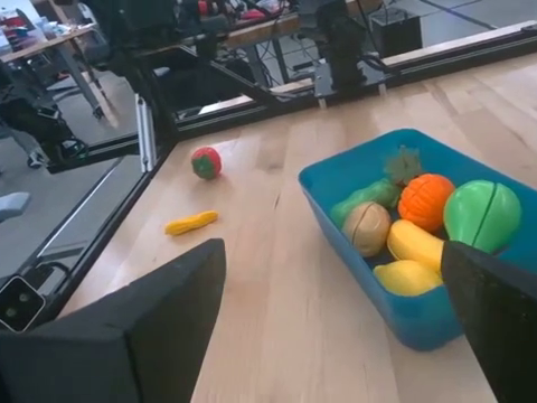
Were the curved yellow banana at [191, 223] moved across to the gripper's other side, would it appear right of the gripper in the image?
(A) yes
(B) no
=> (A) yes
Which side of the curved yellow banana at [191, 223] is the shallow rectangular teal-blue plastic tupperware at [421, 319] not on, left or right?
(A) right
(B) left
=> (B) left
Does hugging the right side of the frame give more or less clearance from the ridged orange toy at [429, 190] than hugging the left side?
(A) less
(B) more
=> (A) less
